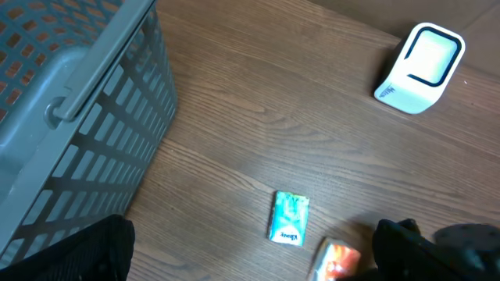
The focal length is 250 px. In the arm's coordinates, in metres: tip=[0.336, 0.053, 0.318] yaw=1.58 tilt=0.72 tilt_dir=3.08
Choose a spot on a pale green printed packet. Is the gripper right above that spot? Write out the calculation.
Pale green printed packet: at (291, 210)
Going straight down, the gripper lands at: (236, 214)
Error right in the image ~ 0.083 m
Error up in the image ~ 0.007 m
Image right, in the arm's axes = (cos(yaw), sin(yaw)) = (cos(1.58), sin(1.58)) = (-0.009, 1.000)
Image up, in the arm's axes = (-sin(yaw), cos(yaw)) = (-1.000, -0.009)
Move = error right * image right + error up * image up = 0.083 * (-0.009, 1.000) + 0.007 * (-1.000, -0.009) = (-0.008, 0.083) m
Goal = tip + move = (0.336, 0.053) + (-0.008, 0.083) = (0.328, 0.136) m
Length of the move = sqrt((-0.008)**2 + 0.083**2) = 0.083 m
Lined up (within 0.02 m)? 0.083 >= 0.02, so no
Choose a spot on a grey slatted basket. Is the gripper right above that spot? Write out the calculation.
Grey slatted basket: at (89, 97)
Going straight down, the gripper lands at: (236, 214)
Error right in the image ~ -0.100 m
Error up in the image ~ 0.076 m
Image right, in the arm's axes = (cos(yaw), sin(yaw)) = (cos(1.58), sin(1.58)) = (-0.009, 1.000)
Image up, in the arm's axes = (-sin(yaw), cos(yaw)) = (-1.000, -0.009)
Move = error right * image right + error up * image up = -0.100 * (-0.009, 1.000) + 0.076 * (-1.000, -0.009) = (-0.075, -0.101) m
Goal = tip + move = (0.336, 0.053) + (-0.075, -0.101) = (0.261, -0.048) m
Length of the move = sqrt((-0.075)**2 + (-0.101)**2) = 0.126 m
Lined up (within 0.02 m)? 0.126 >= 0.02, so no
